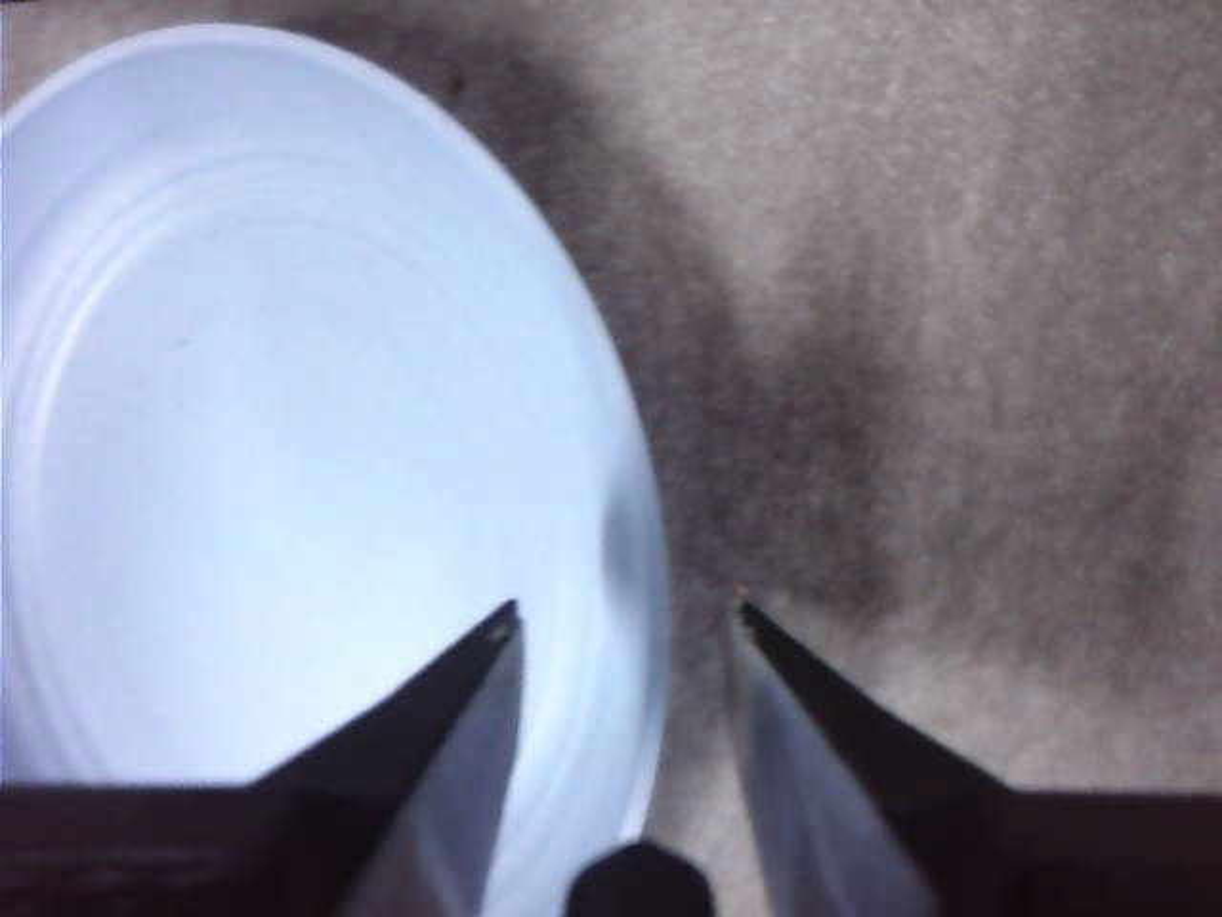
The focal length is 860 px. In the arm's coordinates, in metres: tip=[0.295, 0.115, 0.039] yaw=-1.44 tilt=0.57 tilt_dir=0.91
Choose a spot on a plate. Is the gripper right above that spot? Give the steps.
Plate: at (319, 415)
Going straight down, the gripper lands at: (666, 646)
Offset right in the image ≈ -0.073 m
Offset up in the image ≈ 0.038 m
Image right, in the arm's axes = (cos(yaw), sin(yaw)) = (cos(-1.44), sin(-1.44)) = (0.130, -0.991)
Image up, in the arm's axes = (-sin(yaw), cos(yaw)) = (0.991, 0.130)
Move = offset right * image right + offset up * image up = -0.073 * (0.130, -0.991) + 0.038 * (0.991, 0.130) = (0.028, 0.077) m
Target = tip + move = (0.295, 0.115) + (0.028, 0.077) = (0.323, 0.192) m
Distance to move = sqrt(0.028^2 + 0.077^2) = 0.082 m
Lined up (within 0.02 m)? 0.082 >= 0.02, so no
